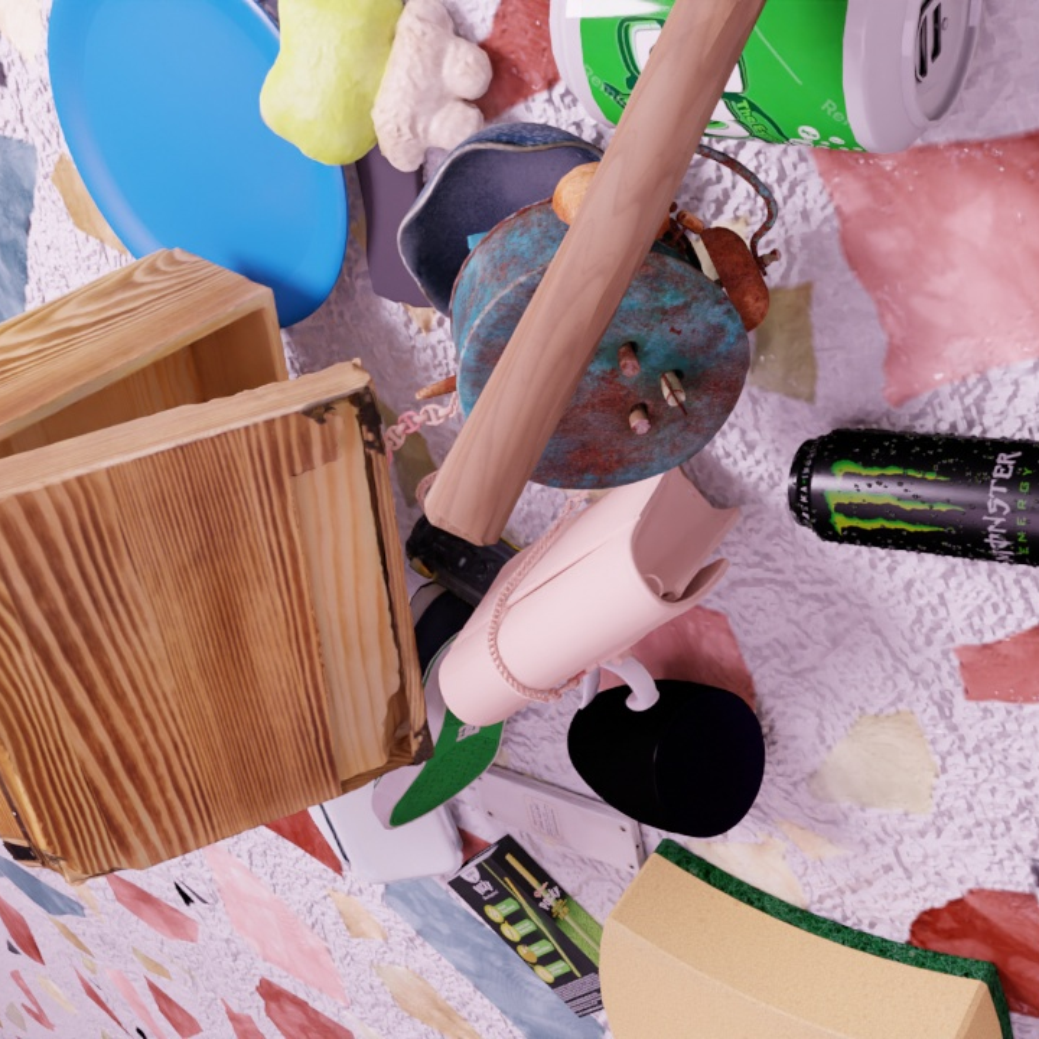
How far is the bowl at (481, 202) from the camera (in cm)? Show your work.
Edges: (428, 302), (589, 141)
True size across the view ~ 10.5 cm
Apparent size = sqrt((589 - 428)**2 + (302 - 141)**2) = 228 px
Focal length ~ 1320 px
Distance from the camera = focal length * true size / apparent size = 1320 * 10.5 / 228 = 60.8 cm
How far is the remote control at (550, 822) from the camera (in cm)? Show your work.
Edges: (473, 786), (645, 850)
True size across the view ~ 12.9 cm
Apparent size = sqrt((645 - 473)**2 + (850 - 786)**2) = 184 px
Distance from the camera = focal length * true size / apparent size = 1320 * 12.9 / 184 = 92.5 cm
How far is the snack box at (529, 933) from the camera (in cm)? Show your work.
Edges: (460, 868), (602, 1009)
True size across the view ~ 15.3 cm
Apparent size = sqrt((602 - 460)**2 + (1009 - 868)**2) = 200 px
Distance from the camera = focal length * true size / apparent size = 1320 * 15.3 / 200 = 101.0 cm
